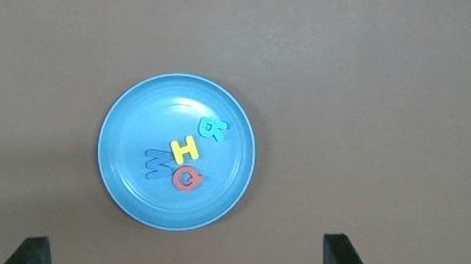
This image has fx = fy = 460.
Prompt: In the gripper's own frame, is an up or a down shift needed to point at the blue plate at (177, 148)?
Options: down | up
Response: down

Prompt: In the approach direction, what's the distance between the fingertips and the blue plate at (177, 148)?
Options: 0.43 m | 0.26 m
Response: 0.43 m

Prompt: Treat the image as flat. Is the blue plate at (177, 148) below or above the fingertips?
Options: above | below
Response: above

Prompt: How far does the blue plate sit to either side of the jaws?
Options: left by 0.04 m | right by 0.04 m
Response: left by 0.04 m

